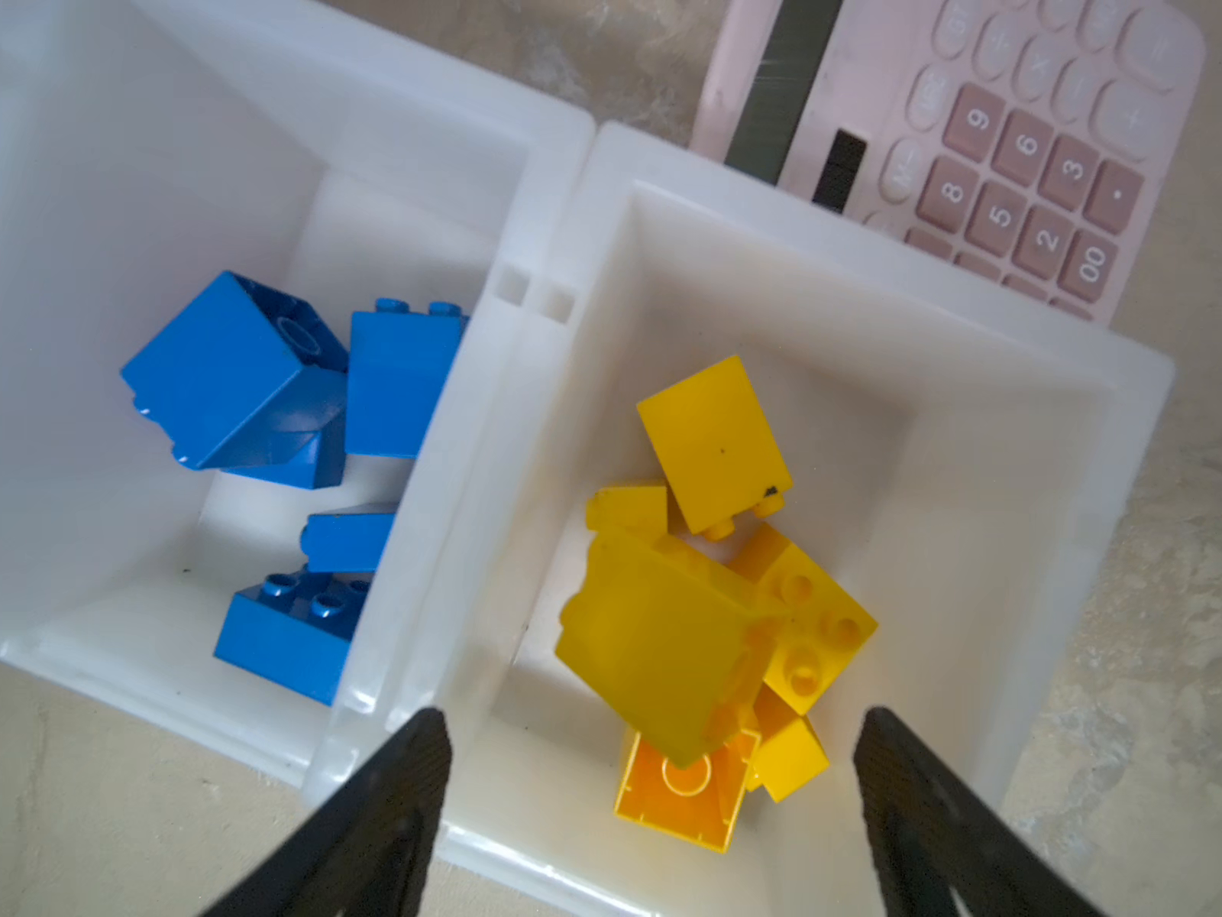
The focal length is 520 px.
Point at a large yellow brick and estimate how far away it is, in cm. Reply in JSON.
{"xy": [659, 643], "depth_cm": 11.0}
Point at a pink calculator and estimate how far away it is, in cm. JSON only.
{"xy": [1041, 159], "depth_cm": 15.7}
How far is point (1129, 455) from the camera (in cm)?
9.9
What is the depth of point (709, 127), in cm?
13.6
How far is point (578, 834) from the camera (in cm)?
14.8
